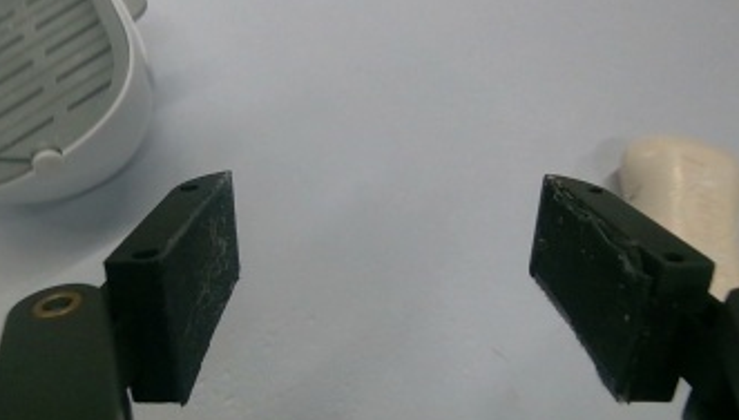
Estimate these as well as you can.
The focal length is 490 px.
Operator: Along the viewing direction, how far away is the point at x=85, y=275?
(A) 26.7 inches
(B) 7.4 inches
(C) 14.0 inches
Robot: B
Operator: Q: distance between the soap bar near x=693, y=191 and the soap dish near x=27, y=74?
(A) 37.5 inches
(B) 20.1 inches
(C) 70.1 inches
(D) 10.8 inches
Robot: D
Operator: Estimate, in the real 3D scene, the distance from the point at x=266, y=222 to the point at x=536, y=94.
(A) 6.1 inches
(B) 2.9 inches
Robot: A
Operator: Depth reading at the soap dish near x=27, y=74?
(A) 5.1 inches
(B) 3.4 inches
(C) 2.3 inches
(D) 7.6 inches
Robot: D
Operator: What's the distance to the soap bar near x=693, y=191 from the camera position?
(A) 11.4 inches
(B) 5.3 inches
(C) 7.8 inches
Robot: C
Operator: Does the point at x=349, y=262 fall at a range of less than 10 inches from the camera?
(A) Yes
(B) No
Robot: A
